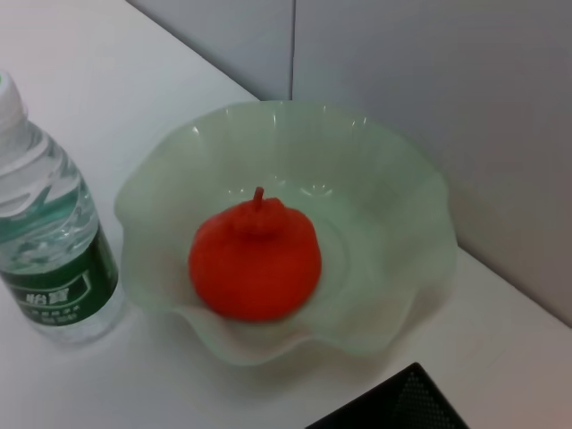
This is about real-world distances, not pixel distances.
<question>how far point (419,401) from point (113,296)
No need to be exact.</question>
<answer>~0.20 m</answer>
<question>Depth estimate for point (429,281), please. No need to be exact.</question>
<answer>~0.33 m</answer>
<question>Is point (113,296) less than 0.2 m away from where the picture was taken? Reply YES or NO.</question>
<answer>NO</answer>
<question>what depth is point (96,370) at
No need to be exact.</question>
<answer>~0.33 m</answer>
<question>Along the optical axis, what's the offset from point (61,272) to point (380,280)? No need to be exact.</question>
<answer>~0.08 m</answer>
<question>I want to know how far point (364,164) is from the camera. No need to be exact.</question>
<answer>~0.41 m</answer>
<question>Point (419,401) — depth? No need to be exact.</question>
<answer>~0.23 m</answer>
